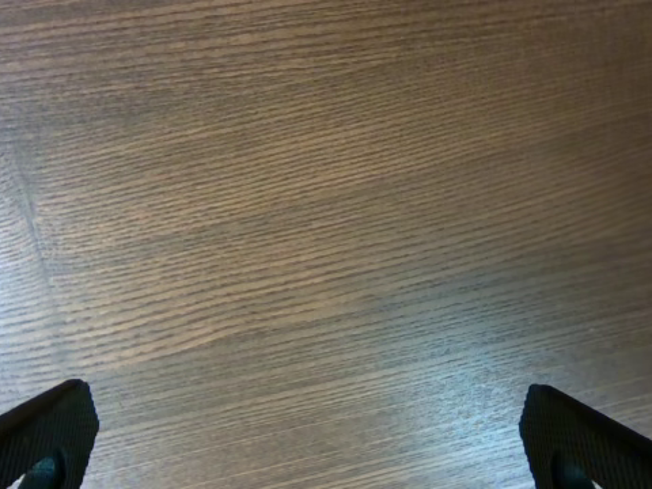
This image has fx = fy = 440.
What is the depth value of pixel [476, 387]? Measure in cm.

Depth: 22.0 centimeters.

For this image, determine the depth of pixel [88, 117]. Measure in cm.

Approximately 17.8 centimeters.

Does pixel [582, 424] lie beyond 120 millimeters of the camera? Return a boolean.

False

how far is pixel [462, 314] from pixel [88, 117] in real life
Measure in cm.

I get 18.9 centimeters.

